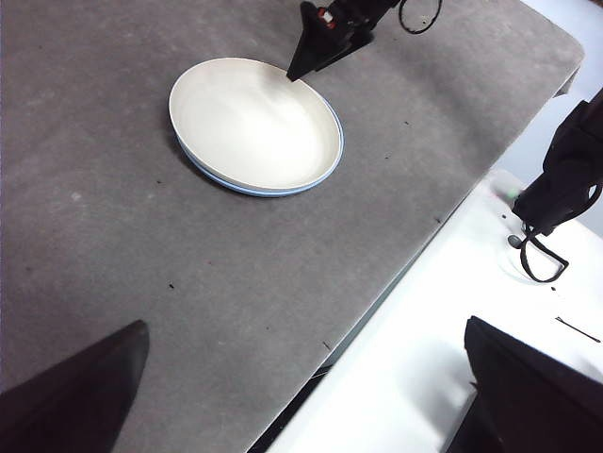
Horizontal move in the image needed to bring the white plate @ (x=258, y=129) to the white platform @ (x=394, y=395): right.
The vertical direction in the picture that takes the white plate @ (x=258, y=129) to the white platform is down.
